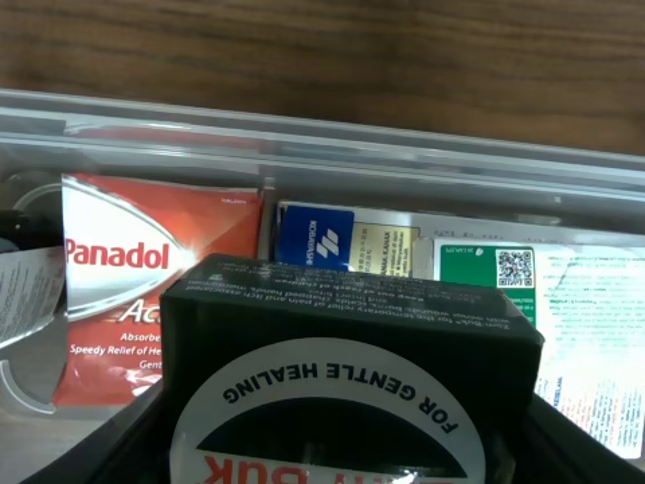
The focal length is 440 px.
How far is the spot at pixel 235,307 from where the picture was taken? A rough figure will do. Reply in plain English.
It's roughly 0.07 m from the lens.
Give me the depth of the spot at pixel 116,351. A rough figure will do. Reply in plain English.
Close to 0.15 m.
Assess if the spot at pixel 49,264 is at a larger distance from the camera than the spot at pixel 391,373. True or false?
True.
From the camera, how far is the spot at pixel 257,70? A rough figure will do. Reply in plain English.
Somewhere near 0.19 m.
